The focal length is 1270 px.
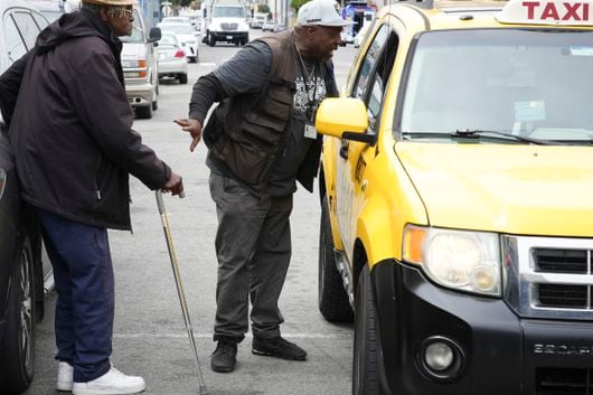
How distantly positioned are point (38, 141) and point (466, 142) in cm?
198

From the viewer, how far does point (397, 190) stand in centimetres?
506

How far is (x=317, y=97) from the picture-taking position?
7.01 meters

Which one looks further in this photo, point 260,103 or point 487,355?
point 260,103

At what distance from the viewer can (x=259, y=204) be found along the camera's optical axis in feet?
22.4

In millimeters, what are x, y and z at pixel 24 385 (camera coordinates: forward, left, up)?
(6134, 1323, -913)

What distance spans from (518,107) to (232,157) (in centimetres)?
167

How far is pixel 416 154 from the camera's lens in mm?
5375

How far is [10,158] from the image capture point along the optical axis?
6.05 m

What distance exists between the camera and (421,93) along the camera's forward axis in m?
5.88

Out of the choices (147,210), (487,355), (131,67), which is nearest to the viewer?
(487,355)

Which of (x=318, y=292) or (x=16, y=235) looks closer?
(x=16, y=235)

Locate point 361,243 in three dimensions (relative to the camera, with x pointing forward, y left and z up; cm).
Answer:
(553, -29, -20)

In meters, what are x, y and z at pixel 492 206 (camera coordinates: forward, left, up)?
(4.74, -0.73, -0.03)

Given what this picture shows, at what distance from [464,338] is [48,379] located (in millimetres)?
2724

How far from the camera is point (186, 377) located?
6.56 meters

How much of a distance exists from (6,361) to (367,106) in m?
2.27

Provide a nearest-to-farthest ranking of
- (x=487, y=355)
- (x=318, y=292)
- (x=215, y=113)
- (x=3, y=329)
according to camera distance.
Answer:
(x=487, y=355) → (x=3, y=329) → (x=215, y=113) → (x=318, y=292)

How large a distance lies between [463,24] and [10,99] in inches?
89.7

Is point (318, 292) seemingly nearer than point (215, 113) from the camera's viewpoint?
No

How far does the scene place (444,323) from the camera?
460cm

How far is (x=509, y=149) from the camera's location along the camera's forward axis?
548 centimetres

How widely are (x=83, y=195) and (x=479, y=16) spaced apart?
215 centimetres
